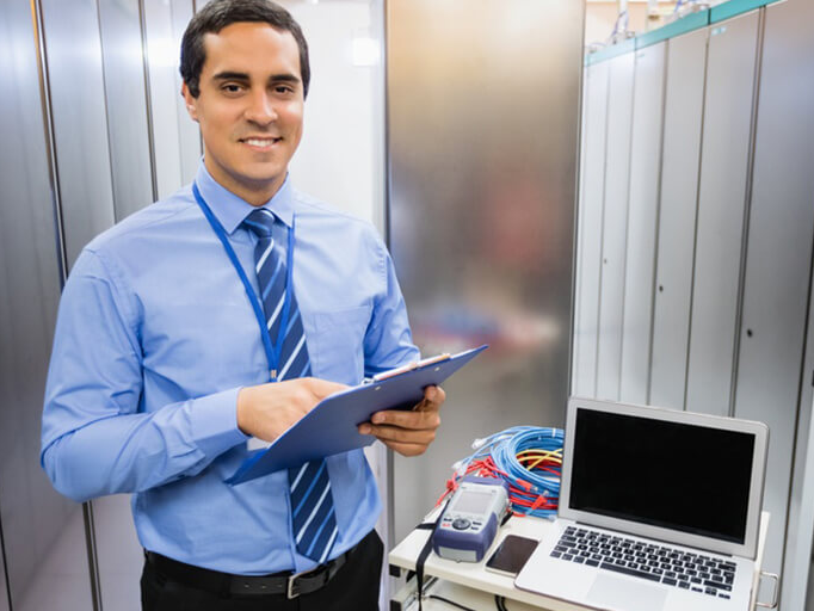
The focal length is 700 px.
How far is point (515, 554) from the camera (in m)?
1.516
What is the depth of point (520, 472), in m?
1.930
